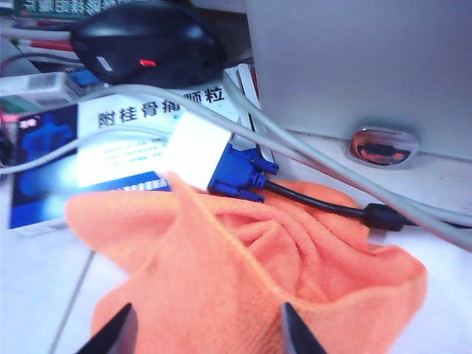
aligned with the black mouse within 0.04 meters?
no
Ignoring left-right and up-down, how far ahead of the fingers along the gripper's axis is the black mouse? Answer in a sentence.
Depth-wise, along the approach, the black mouse lies in front of the fingers by 0.178 meters.
